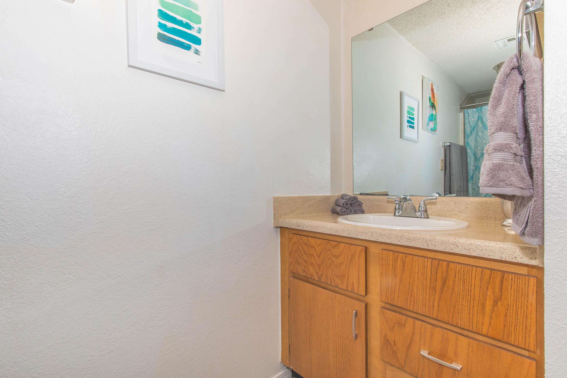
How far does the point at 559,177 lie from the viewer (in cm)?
56

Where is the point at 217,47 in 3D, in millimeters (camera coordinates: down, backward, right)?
(-580, -1153, -270)

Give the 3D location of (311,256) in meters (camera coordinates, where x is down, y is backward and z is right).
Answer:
(0.29, -1.24, 0.12)

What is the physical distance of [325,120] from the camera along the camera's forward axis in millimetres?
1640

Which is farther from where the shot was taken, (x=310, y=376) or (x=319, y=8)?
(x=319, y=8)

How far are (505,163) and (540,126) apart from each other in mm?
99

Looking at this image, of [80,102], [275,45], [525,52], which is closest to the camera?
[525,52]

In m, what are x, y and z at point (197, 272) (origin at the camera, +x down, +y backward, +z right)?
(0.33, -1.11, -0.34)

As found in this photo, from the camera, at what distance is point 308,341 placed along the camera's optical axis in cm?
126

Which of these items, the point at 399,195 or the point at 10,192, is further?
the point at 399,195

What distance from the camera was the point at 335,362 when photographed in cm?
115

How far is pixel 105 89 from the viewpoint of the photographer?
35.4 inches

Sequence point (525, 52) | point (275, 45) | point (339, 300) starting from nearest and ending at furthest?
point (525, 52)
point (339, 300)
point (275, 45)

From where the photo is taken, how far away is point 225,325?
1184mm

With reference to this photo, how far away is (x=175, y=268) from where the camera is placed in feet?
3.44

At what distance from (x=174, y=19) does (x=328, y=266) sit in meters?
1.12

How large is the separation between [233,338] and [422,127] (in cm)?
135

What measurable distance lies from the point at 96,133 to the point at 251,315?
0.95 m

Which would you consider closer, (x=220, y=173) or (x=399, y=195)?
(x=220, y=173)

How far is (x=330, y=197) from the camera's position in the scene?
5.36 ft

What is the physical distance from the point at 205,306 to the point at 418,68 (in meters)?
1.52

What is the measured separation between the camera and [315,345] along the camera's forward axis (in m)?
1.23

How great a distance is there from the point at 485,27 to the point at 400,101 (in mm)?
449
